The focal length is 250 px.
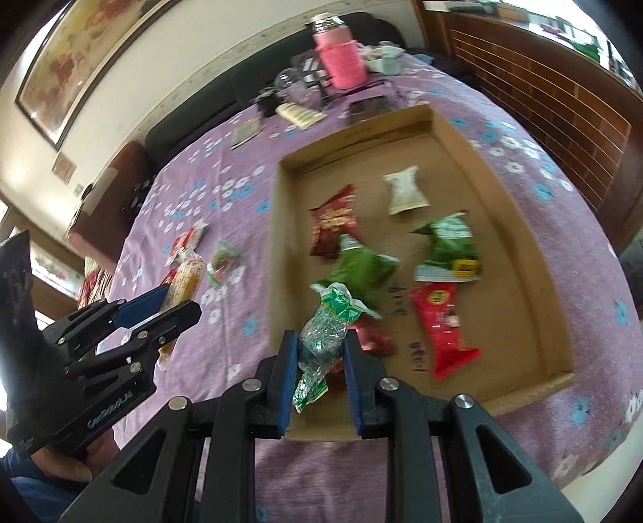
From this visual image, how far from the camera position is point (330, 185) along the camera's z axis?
0.280m

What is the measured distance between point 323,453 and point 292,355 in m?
0.121

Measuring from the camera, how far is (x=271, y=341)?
7.16 inches

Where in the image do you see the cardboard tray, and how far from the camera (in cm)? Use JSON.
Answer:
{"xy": [509, 268], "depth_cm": 15.8}

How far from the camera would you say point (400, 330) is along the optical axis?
0.583 feet

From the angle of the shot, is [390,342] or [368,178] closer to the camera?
[390,342]

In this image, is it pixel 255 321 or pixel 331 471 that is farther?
pixel 255 321

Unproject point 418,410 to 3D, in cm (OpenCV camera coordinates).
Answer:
(3.1, 4.4, 6.4)

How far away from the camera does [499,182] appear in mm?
153

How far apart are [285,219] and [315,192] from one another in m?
0.056

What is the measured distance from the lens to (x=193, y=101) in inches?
46.98

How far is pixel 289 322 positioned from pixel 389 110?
33.7 cm

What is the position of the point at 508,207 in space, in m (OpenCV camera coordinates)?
(0.150, -0.051, 0.150)

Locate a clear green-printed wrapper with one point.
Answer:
(325,334)

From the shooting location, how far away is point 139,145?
4.549 ft

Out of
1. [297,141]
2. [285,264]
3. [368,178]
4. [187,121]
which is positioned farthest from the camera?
[187,121]

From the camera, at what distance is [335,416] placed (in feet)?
0.557

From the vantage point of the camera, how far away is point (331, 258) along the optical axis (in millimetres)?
233

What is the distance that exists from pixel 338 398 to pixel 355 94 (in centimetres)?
49.3
